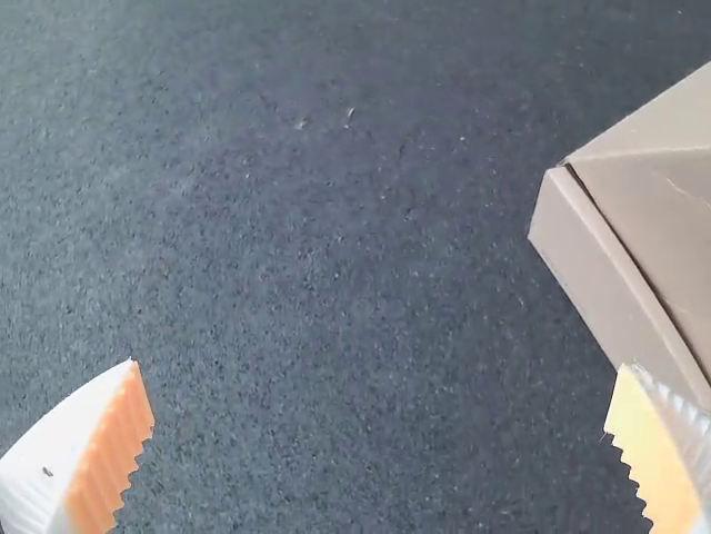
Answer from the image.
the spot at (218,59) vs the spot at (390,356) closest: spot at (390,356)
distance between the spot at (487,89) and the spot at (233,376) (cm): 18
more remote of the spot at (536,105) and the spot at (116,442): spot at (536,105)
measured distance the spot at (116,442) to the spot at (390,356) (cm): 17
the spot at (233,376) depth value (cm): 28
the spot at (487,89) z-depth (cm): 28
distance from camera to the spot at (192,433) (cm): 27
